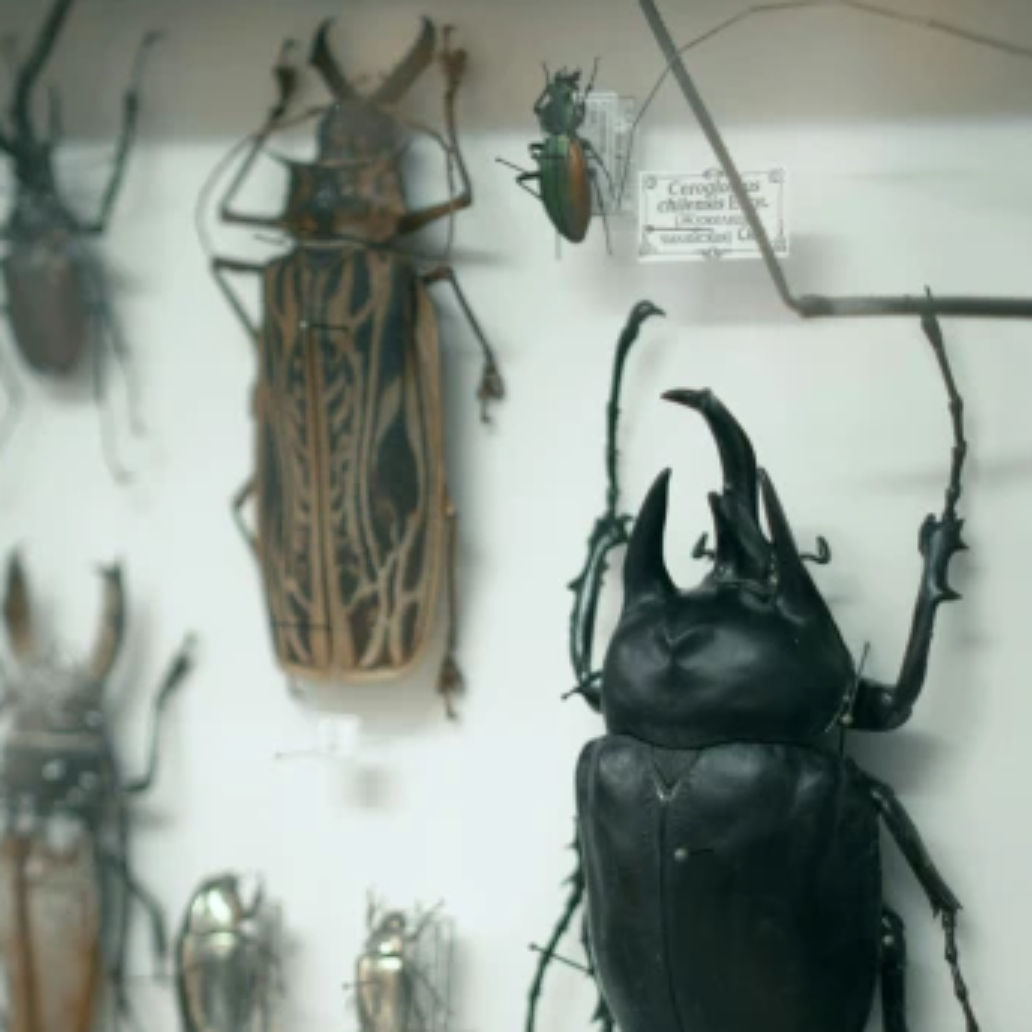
Longest visible extent of the slender brown beetle at (355, 379)?
[A] 6.0 cm
[B] 10.3 cm
[C] 2.0 cm
[D] 3.5 cm

B

From this photo, how wide is the slender brown beetle at (355, 379)?
[A] 6.0 cm
[B] 3.8 cm
[C] 2.4 cm

B

